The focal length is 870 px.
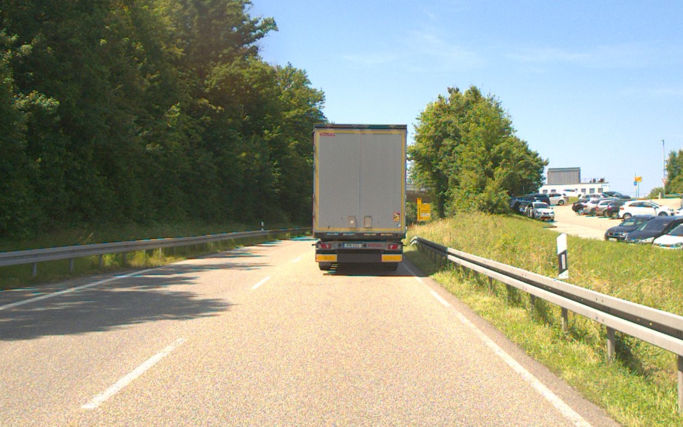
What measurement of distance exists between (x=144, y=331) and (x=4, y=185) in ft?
64.1

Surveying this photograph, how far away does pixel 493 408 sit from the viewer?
23.3 feet

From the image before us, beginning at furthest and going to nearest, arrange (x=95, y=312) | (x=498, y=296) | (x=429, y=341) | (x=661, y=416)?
(x=498, y=296), (x=95, y=312), (x=429, y=341), (x=661, y=416)

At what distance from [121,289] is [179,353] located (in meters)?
9.47

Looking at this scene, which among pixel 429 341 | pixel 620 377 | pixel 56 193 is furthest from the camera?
pixel 56 193

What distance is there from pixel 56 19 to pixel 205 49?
1250 inches

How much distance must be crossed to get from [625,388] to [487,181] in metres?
56.2

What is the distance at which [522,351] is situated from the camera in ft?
33.3

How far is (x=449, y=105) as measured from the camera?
77494mm

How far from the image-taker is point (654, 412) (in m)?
6.94

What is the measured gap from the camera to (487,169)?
6408 centimetres

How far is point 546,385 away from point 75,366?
15.8 ft

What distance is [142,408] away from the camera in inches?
280

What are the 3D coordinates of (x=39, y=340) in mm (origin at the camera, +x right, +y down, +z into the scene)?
(-3819, 1524, 11105)

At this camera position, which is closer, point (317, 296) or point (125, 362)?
point (125, 362)

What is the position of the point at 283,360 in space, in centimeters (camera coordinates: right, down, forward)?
(-63, 151, 943)

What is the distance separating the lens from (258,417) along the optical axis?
6750mm

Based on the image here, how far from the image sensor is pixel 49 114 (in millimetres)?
32366

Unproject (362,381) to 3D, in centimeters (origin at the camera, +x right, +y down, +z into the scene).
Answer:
(21, 153, 834)

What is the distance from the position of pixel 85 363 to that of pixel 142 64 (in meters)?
40.6

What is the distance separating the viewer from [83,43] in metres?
34.8

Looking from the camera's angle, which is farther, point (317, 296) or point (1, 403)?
point (317, 296)

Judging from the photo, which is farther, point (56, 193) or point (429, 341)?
point (56, 193)
